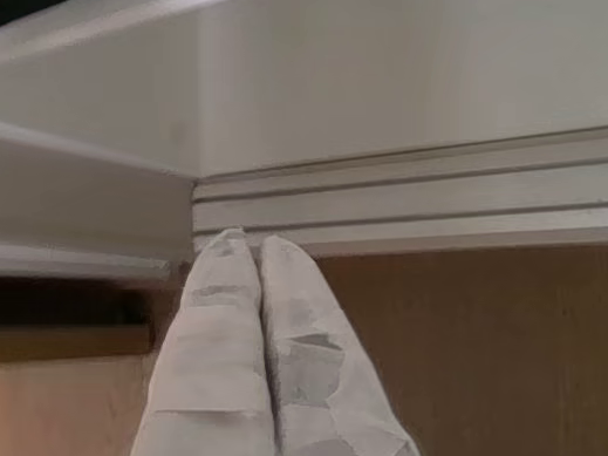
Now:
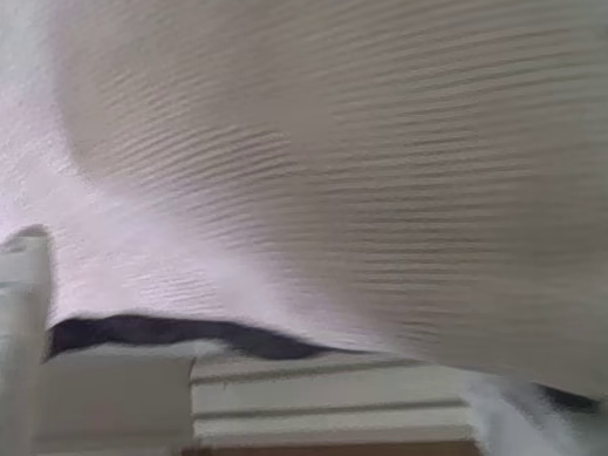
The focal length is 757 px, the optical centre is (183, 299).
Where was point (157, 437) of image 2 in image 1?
[160, 249]
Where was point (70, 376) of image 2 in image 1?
[94, 180]
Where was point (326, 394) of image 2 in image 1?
[327, 209]
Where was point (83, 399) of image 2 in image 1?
[104, 203]
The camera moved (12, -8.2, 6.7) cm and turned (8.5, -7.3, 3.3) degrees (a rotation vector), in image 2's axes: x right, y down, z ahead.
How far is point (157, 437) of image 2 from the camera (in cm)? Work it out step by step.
Same point in image 1: (160, 249)
Lens distortion: small
With the camera's turn undone = (160, 249) rotated by (-8.5, 7.3, -3.3) degrees = (257, 360)
Disparity in x = 257 - 157 = 100 px
Pixels from centre = 257 - 183 = 74 px
Depth = (focal length · move right - pixels from centre · move ahead) / disparity = (757 · 12 - 74 · 6.7) / 100 = (9084 - 495.8) / 100 = 8588.2 / 100 = 85.9 cm
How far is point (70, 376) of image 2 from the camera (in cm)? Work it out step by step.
Same point in image 1: (94, 180)
Lens distortion: small
With the camera's turn undone = (94, 180) rotated by (-8.5, 7.3, -3.3) degrees = (188, 296)
Disparity in x = 188 - 70 = 118 px
Pixels from centre = 188 - 183 = 5 px
Depth = (focal length · move right - pixels from centre · move ahead) / disparity = (757 · 12 - 5 · 6.7) / 118 = (9084 - 33.5) / 118 = 9050.5 / 118 = 76.7 cm
